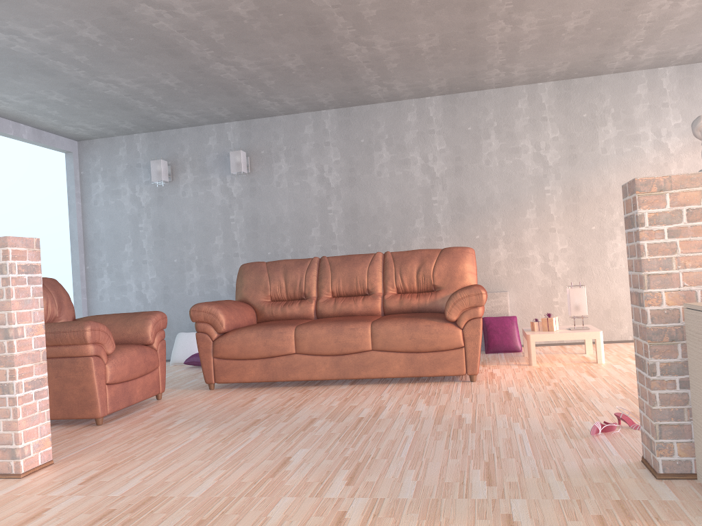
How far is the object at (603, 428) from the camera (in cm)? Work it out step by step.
Opposite edges: (590, 430), (620, 426)
True size ~ 13.3 cm
Size in pixels = sqrt((620 - 590)**2 + (430 - 426)**2) = 30 px
Focal length ~ 610 px
Distance from the camera = focal length * true size / size in pixels = 610 * 13.3 / 30 = 270.4 cm
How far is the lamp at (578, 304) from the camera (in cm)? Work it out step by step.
Opposite edges: (578, 285), (582, 328)
True size ~ 34.7 cm
Size in pixels = sqrt((582 - 578)**2 + (328 - 285)**2) = 43 px
Distance from the camera = focal length * true size / size in pixels = 610 * 34.7 / 43 = 492.3 cm
